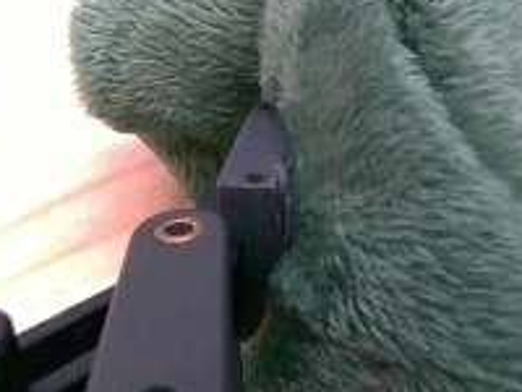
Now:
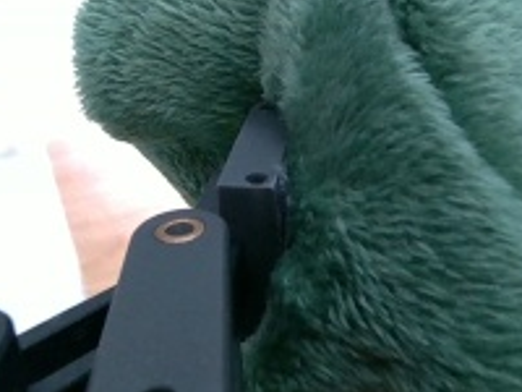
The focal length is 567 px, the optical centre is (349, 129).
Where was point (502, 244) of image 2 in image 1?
moved
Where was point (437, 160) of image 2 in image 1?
moved
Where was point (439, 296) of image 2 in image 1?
moved
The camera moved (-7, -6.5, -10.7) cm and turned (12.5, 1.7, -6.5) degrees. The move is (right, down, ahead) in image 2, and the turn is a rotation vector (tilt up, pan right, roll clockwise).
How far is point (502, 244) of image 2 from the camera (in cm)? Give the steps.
Same point in image 1: it moved, so can't triangulate
Depth: about 6.9 cm
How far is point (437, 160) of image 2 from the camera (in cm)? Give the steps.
Same point in image 1: it moved, so can't triangulate
Depth: about 7.3 cm
